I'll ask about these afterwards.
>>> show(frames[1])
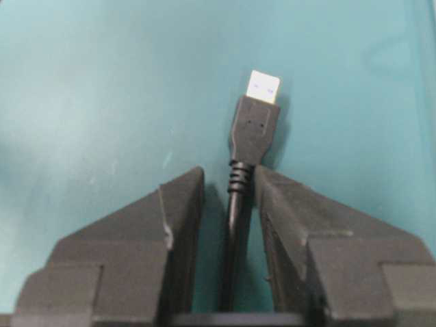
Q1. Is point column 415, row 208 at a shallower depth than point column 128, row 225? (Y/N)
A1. N

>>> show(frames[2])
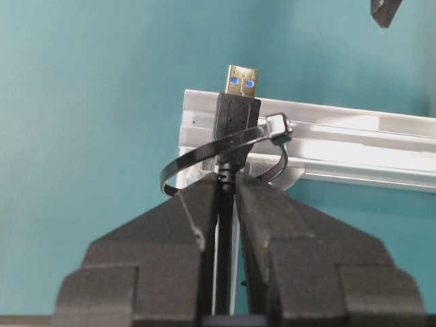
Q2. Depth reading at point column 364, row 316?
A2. Around 2.6 in.

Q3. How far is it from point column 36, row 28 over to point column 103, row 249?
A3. It's about 7.6 in.

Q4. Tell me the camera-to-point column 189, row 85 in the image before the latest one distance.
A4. That's 5.9 in.

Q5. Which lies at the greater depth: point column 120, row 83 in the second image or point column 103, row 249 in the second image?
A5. I think point column 120, row 83 in the second image.

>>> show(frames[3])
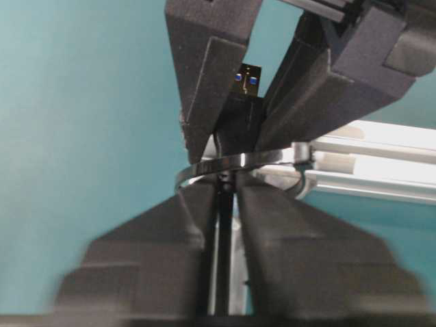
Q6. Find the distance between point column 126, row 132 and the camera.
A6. The camera is 8.8 in from point column 126, row 132.

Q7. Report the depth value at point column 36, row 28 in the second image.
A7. About 9.2 in.

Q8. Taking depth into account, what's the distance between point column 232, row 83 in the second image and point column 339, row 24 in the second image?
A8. Just about 4.7 in.

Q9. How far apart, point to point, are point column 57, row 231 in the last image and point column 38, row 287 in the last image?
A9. Somewhere around 1.0 in.

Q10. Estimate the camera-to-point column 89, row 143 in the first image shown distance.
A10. Around 5.6 in.

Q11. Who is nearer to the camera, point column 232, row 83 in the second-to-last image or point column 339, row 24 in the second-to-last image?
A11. Point column 232, row 83 in the second-to-last image, it seems.

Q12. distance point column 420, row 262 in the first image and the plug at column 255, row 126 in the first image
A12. About 3.5 in, straight-line.

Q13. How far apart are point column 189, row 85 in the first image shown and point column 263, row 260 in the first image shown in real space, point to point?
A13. I get 2.4 in.

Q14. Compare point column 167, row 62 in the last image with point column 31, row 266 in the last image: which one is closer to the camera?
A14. point column 31, row 266 in the last image

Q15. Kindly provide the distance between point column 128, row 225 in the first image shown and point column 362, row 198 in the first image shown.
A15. Approximately 3.2 in.

